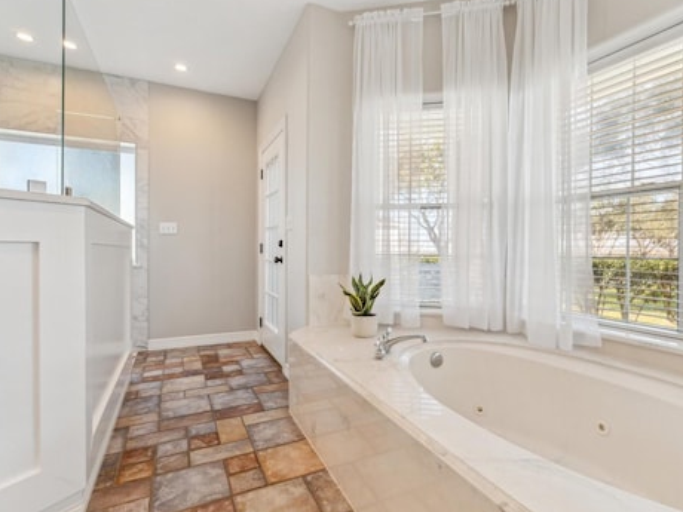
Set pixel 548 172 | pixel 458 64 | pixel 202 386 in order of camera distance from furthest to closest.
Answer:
pixel 202 386 → pixel 458 64 → pixel 548 172

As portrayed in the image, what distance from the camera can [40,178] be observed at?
1.41 metres

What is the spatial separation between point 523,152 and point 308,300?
1521mm

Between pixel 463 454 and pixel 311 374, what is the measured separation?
990 millimetres

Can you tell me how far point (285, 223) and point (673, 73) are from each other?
2.23 meters

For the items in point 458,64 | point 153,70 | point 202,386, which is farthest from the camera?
point 153,70

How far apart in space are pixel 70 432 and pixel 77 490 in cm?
21

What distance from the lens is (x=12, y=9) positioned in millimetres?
1731

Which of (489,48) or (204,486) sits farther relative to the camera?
(489,48)

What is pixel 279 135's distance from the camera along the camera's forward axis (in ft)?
8.98

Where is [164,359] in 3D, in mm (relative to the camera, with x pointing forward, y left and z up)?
(3000, 1477, -864)

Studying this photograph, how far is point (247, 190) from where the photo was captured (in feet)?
11.7

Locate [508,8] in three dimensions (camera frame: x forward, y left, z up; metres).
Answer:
(1.98, -0.99, 1.47)

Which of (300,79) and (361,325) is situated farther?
(300,79)

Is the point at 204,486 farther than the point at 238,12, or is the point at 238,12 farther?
the point at 238,12

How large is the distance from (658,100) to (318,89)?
1.72m

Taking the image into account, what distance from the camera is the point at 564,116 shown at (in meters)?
1.57

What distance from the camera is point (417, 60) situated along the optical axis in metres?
2.07

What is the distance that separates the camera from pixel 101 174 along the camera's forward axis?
2.38 meters

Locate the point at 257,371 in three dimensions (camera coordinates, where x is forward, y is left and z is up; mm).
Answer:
(2694, 627, -873)

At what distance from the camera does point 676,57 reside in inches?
53.6

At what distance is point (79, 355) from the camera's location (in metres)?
1.19

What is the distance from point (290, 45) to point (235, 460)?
8.66ft
